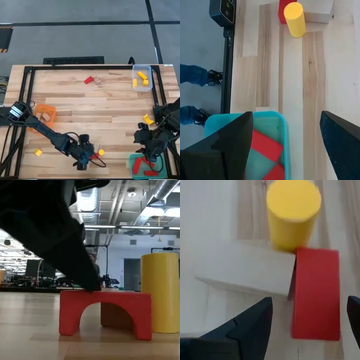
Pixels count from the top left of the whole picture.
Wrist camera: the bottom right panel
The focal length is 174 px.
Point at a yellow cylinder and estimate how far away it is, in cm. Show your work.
Position in the image: (293, 212)
Opposite edges: (267, 214), (317, 214)
Span in pixels = 317 − 267 = 50 px
True span ≈ 2.8 cm
Depth = focal length × true span ÷ span in pixels = 174 × 2.8 ÷ 50 = 9.7 cm
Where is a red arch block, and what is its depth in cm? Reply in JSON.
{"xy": [316, 293], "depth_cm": 10.9}
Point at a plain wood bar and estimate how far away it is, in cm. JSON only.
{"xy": [245, 273], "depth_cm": 11.2}
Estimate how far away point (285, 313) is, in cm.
13.5
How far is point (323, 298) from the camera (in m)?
0.109
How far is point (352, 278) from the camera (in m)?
0.147
